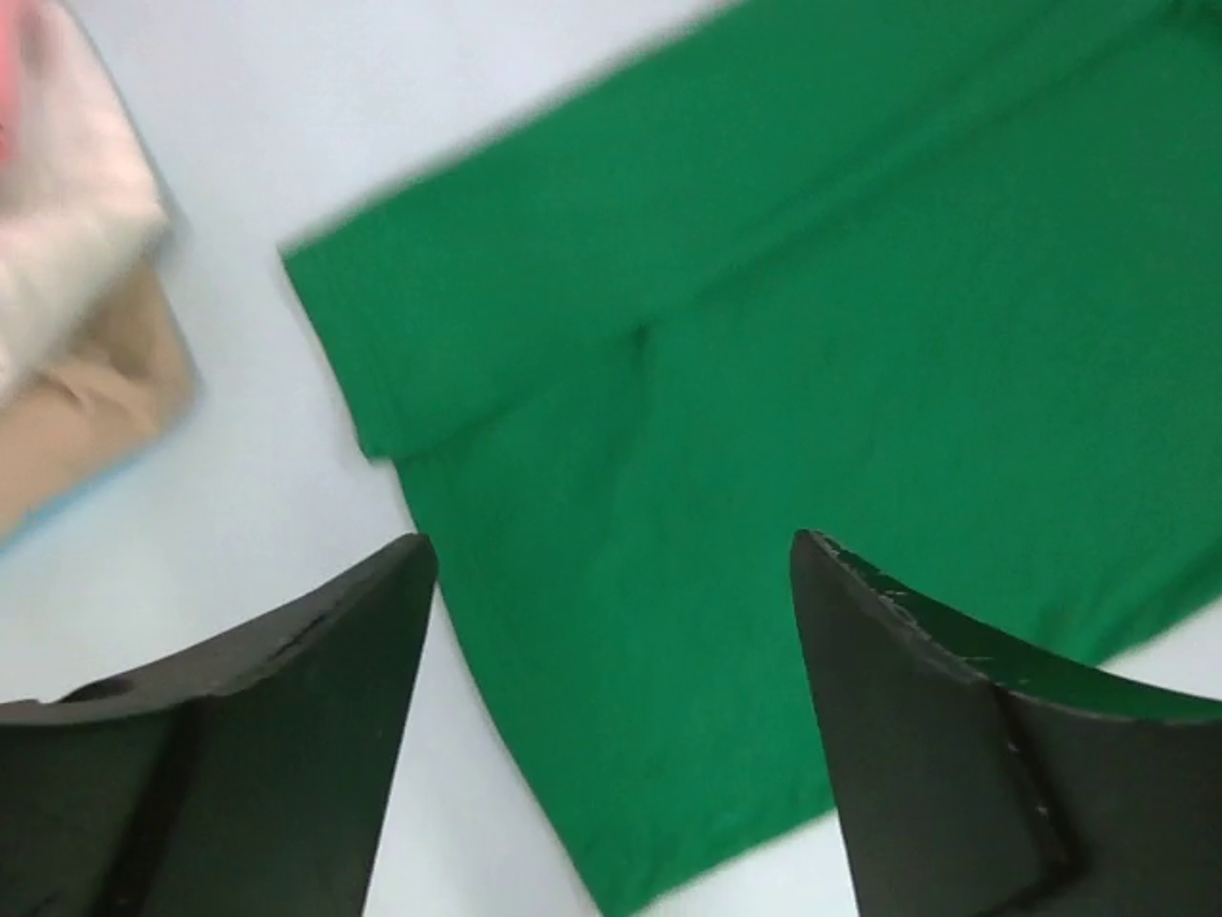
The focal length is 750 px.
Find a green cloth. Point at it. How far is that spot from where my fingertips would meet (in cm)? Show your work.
Where the fingertips would meet: pixel (599, 542), depth ≈ 14.9 cm
Green cloth: pixel (860, 268), depth ≈ 31.0 cm
Ahead = object depth - fingertip depth = 31.0 - 14.9 = 16.1 cm
Right of the fingertips ≈ 10.7 cm
Down from the fingertips ≈ -9.5 cm
Total distance = √(ahead² + right² + down²) = √(16.1² + 10.7² + (-9.5)²) = 21.5 cm
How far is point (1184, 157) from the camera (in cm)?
29.7
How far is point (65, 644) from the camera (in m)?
0.35
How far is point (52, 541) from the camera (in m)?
0.35
